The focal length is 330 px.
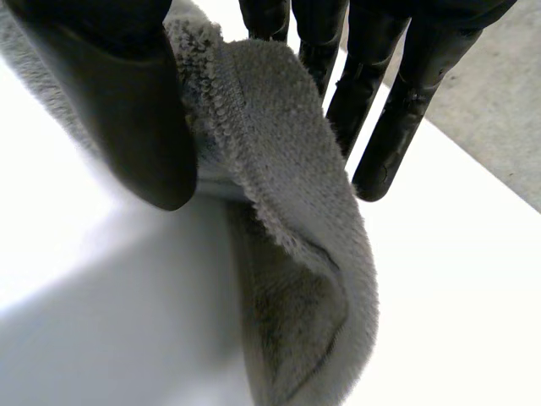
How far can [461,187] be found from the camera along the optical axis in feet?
1.57

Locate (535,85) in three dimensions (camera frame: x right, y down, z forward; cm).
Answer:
(42.2, -18.0, 51.9)

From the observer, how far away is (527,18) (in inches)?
19.65

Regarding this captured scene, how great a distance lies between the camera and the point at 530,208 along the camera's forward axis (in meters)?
0.56

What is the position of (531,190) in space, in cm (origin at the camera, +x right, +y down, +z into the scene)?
(45.3, -1.6, 56.6)

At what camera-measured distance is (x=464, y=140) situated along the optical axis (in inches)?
23.55

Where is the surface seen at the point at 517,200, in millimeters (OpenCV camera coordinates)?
(417, 1, 549)

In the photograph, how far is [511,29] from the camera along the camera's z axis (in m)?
0.51

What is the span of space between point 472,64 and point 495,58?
0.108 ft

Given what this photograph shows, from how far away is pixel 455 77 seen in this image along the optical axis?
0.57m

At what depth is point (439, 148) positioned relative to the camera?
0.54 m

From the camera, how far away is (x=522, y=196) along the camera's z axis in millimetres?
575

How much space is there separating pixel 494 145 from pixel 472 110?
0.07 meters

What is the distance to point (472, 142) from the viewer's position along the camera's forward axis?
59.1 cm
